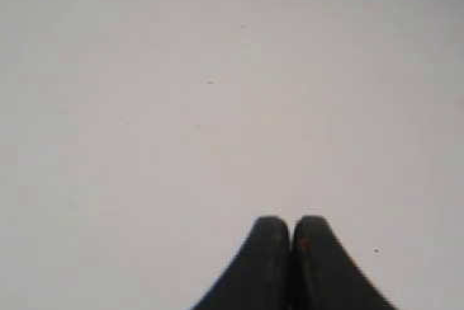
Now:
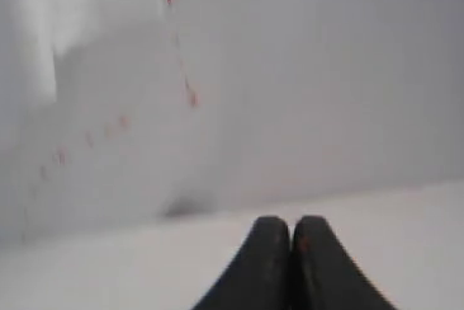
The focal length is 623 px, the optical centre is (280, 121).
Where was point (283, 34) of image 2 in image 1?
out of view
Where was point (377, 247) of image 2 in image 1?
[332, 37]
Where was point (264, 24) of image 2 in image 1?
out of view
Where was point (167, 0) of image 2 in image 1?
out of view
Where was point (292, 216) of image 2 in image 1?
out of view
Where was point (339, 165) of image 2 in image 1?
out of view
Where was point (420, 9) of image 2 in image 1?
out of view
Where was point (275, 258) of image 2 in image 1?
on the gripper
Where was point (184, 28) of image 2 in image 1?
out of view
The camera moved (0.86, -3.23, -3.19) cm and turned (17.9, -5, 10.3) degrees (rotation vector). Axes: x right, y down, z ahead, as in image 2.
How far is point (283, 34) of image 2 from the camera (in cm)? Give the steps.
Match in image 1: out of view, so can't triangulate
Depth ≈ 69.1 cm
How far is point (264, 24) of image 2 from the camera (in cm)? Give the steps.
Match in image 1: out of view, so can't triangulate
Depth ≈ 68.6 cm
